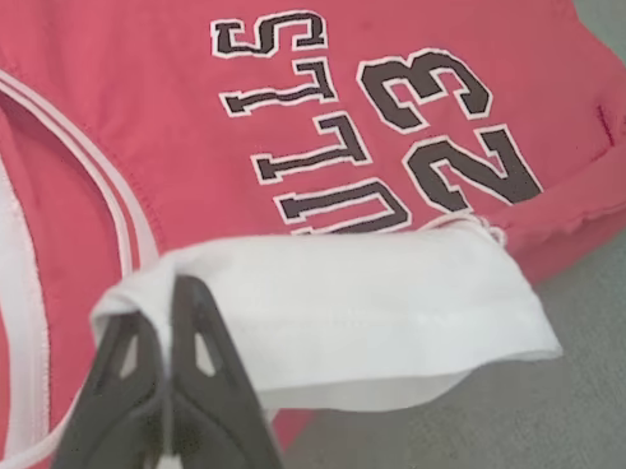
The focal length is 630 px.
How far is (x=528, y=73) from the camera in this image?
14.94 inches

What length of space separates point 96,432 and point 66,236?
136mm

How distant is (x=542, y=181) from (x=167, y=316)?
0.286m

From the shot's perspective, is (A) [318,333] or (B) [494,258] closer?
(A) [318,333]

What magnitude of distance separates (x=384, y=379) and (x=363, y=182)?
0.495 feet

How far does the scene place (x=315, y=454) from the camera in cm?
21.6

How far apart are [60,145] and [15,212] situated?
33 millimetres

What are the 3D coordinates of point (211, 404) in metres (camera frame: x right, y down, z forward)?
(-0.013, 0.022, 0.078)

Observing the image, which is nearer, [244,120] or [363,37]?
[244,120]

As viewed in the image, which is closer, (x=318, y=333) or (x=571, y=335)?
(x=318, y=333)

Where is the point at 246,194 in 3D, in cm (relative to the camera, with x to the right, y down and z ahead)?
(-2.5, -1.5, 23.7)

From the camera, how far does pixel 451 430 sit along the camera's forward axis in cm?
25.5

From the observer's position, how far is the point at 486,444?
0.864ft

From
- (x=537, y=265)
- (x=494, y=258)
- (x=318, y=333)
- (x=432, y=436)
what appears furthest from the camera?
(x=537, y=265)

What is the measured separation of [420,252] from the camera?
0.154 metres

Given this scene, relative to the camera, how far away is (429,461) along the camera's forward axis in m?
0.243

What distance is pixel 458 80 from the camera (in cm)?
34.0

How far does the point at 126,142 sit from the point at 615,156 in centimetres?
26.4

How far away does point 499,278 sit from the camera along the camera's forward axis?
16.4cm

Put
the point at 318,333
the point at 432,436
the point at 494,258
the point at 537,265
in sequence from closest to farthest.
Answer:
the point at 318,333 < the point at 494,258 < the point at 432,436 < the point at 537,265

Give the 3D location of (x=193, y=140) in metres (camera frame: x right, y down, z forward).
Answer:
(-0.045, -0.036, 0.236)

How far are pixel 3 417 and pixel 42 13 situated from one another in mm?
150

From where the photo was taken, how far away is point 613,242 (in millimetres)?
367
